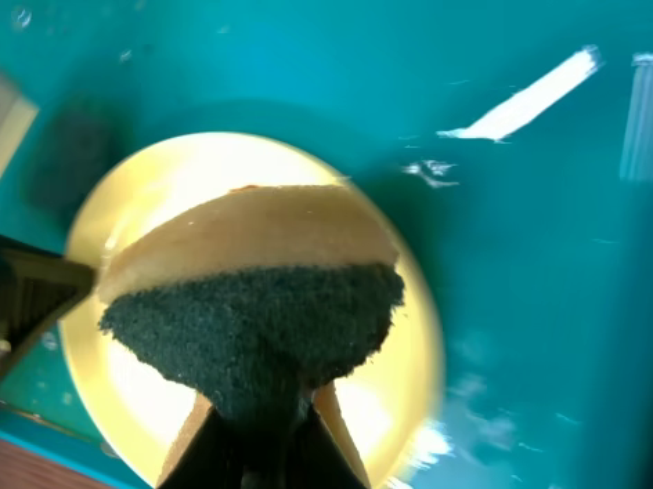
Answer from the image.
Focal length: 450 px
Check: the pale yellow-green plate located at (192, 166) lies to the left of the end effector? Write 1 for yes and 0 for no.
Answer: 1
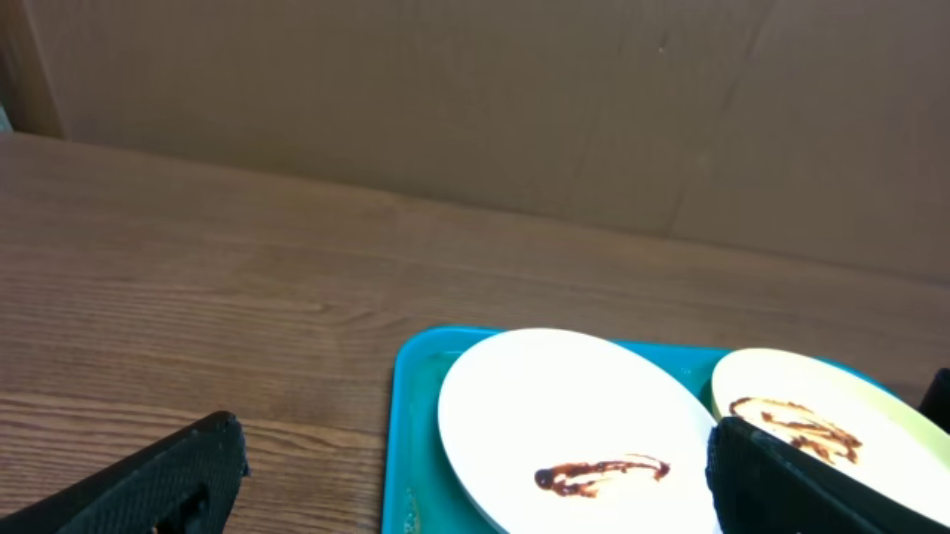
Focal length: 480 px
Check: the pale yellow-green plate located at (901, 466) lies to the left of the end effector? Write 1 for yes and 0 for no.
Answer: 0
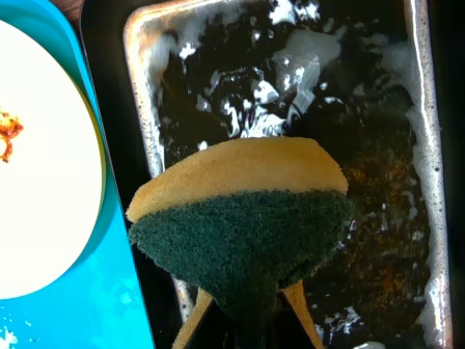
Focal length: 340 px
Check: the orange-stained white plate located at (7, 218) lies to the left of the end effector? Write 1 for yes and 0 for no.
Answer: 1
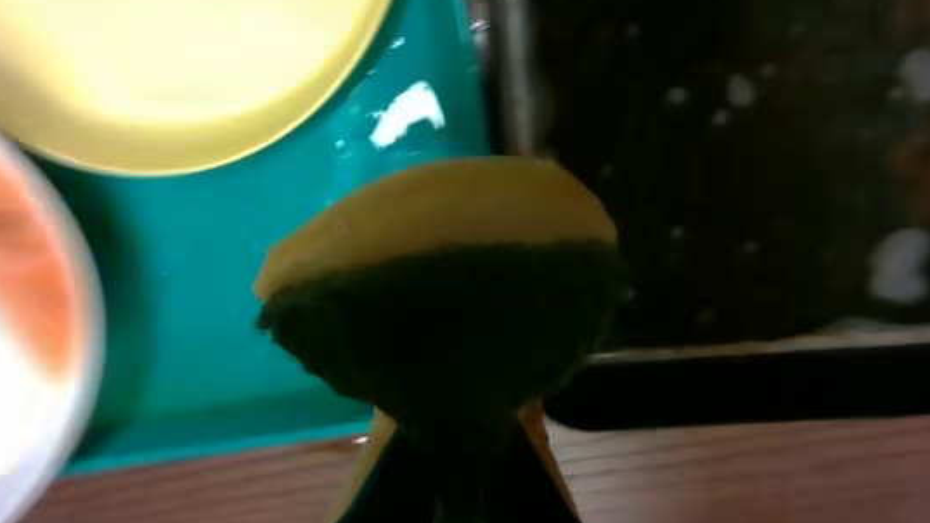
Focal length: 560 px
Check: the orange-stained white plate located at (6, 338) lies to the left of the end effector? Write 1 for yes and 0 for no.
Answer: 1
